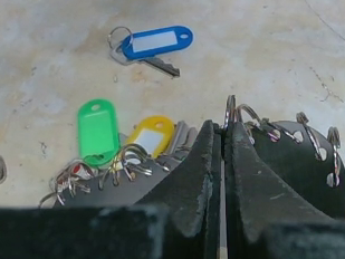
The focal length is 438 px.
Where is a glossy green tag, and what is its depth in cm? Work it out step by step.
Position in the image: (96, 122)
Opposite edges: (77, 132), (118, 132)
Size in pixels = 118 - 77 = 41 px
Real size ≈ 2.4 cm
Distance = focal length * real size / size in pixels = 438 * 2.4 / 41 = 25.6 cm
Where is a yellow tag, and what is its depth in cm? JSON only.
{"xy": [152, 135], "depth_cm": 24.7}
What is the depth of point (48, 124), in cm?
26.1
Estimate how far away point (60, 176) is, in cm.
23.7
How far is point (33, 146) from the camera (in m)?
0.251
